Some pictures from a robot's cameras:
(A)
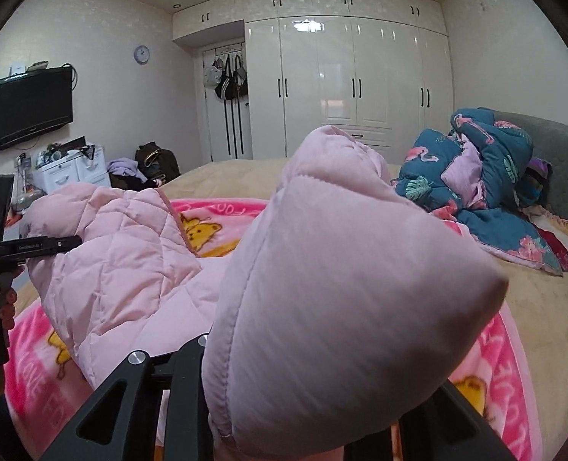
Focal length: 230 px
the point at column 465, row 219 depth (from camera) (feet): 2
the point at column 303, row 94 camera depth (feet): 7
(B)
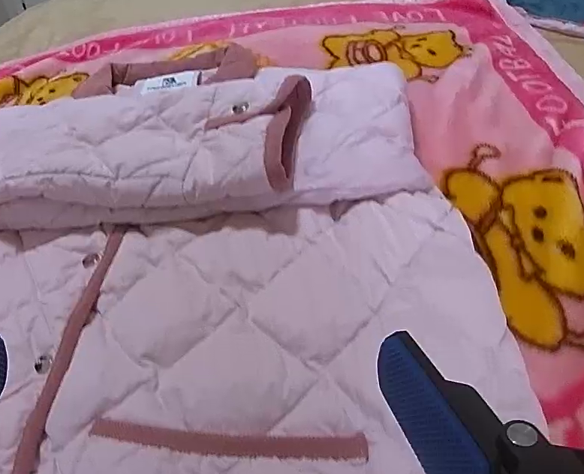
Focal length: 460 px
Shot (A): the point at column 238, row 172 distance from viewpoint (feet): 4
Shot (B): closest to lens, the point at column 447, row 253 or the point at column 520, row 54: point at column 447, row 253
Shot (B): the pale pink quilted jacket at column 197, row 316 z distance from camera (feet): 1
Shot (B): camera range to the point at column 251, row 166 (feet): 1
